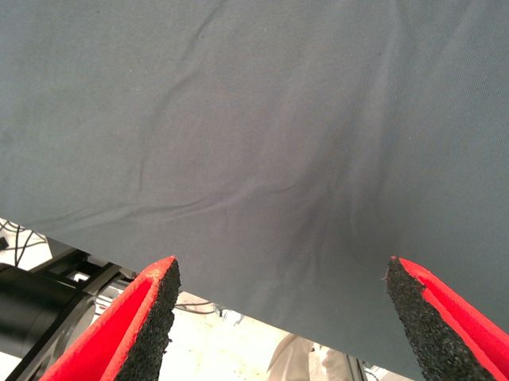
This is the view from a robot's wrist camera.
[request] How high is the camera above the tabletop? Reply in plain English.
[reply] It's 234 millimetres up.
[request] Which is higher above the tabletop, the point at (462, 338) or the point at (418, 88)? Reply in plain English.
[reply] The point at (462, 338) is higher.
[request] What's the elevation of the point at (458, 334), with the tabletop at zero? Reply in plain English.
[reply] It's 180 millimetres up.
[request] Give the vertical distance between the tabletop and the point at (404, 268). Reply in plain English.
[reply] Its height is 155 millimetres.
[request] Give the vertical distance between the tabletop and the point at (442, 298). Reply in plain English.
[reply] It's 168 millimetres up.
